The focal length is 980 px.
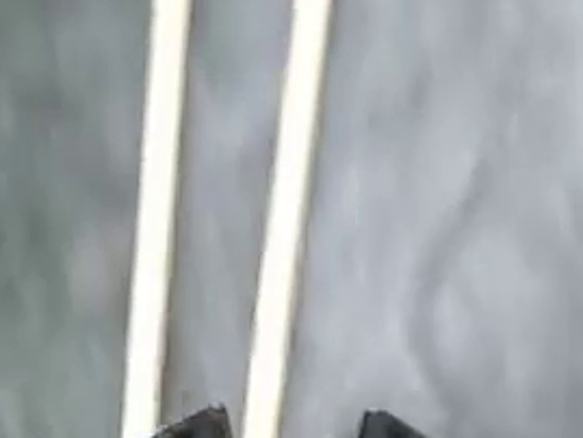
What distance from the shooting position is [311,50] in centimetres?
18.8

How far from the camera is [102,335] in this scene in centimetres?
17.7

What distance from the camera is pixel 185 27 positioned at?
18.4 centimetres

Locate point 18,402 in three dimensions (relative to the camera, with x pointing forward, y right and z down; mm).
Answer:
(173, -49, 33)

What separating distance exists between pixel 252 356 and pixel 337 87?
0.176 feet

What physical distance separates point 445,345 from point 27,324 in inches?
3.11

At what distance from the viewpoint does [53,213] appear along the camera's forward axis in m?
0.177

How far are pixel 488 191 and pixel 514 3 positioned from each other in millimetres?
38

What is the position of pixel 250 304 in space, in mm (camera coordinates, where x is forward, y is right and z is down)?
(183, -8, 16)

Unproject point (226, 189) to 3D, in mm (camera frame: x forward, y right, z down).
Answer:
(184, -12, -5)

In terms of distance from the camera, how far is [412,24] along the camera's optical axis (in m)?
0.193

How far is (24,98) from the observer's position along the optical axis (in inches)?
6.99

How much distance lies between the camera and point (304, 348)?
0.185 meters

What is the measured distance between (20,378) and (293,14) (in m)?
0.084

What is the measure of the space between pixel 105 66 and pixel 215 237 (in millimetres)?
37

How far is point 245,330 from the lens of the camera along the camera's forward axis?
183 mm

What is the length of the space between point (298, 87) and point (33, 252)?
0.058m

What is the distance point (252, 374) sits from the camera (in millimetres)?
182
